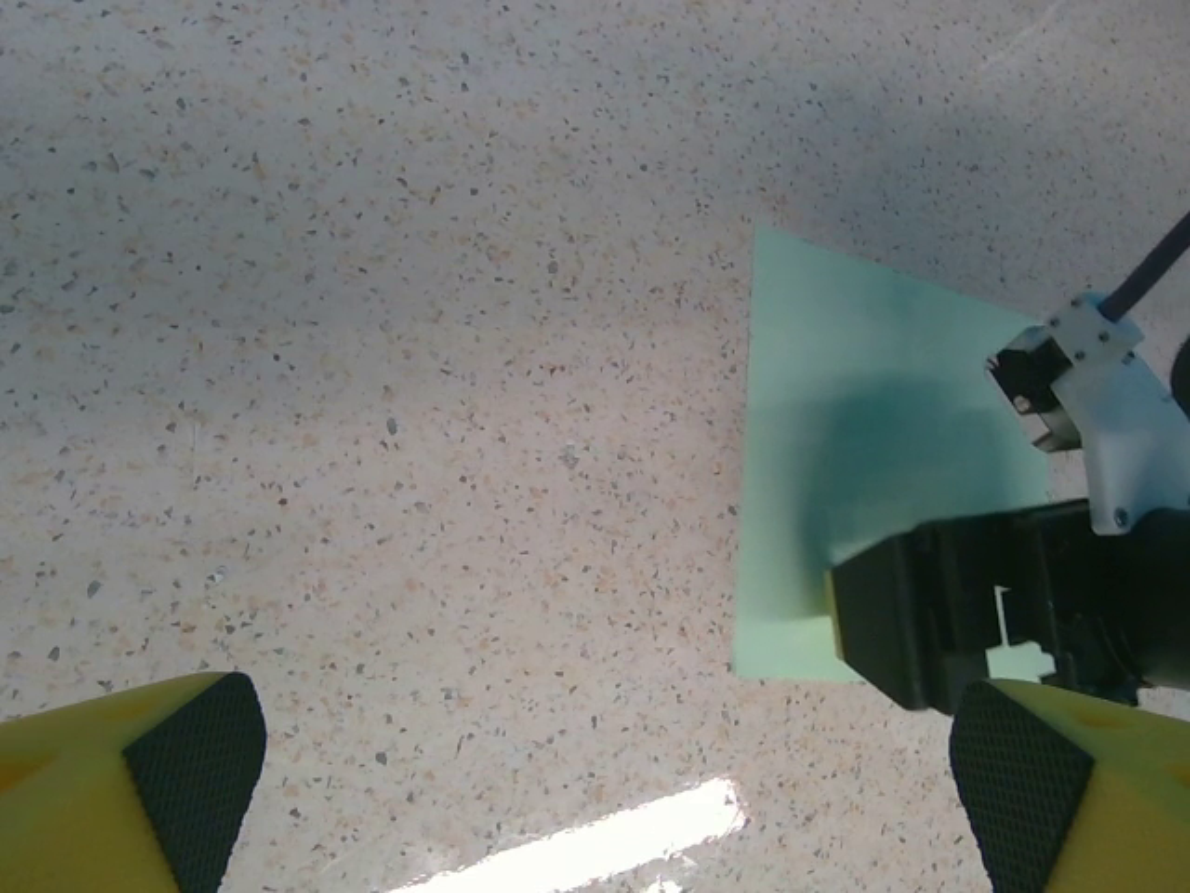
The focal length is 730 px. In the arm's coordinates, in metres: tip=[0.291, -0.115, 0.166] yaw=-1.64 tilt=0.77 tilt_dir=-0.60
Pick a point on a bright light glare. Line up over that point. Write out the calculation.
Bright light glare: pixel (577, 856)
Spot straight below the gripper: (394, 624)
Error right in the picture ≈ 0.065 m
Error up in the picture ≈ -0.080 m
Picture right, in the arm's axes = (cos(yaw), sin(yaw)) = (cos(-1.64), sin(-1.64)) = (-0.069, -0.998)
Picture up, in the arm's axes = (-sin(yaw), cos(yaw)) = (0.998, -0.069)
Move = error right * picture right + error up * picture up = 0.065 * (-0.069, -0.998) + (-0.080) * (0.998, -0.069) = (-0.084, -0.059) m
Target = tip + move = (0.291, -0.115) + (-0.084, -0.059) = (0.207, -0.174) m
Distance to move = sqrt((-0.084)^2 + (-0.059)^2) = 0.103 m
Lined up before the move (within 0.02 m)? 0.103 >= 0.02, so no
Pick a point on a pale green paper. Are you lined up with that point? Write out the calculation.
Pale green paper: pixel (882, 428)
Spot straight below the gripper: (394, 624)
Error right in the picture ≈ 0.213 m
Error up in the picture ≈ 0.082 m
Picture right, in the arm's axes = (cos(yaw), sin(yaw)) = (cos(-1.64), sin(-1.64)) = (-0.069, -0.998)
Picture up, in the arm's axes = (-sin(yaw), cos(yaw)) = (0.998, -0.069)
Move = error right * picture right + error up * picture up = 0.213 * (-0.069, -0.998) + 0.082 * (0.998, -0.069) = (0.067, -0.218) m
Target = tip + move = (0.291, -0.115) + (0.067, -0.218) = (0.358, -0.333) m
Distance to move = sqrt(0.067^2 + (-0.218)^2) = 0.228 m
Lined up (within 0.02 m)? 0.228 >= 0.02, so no
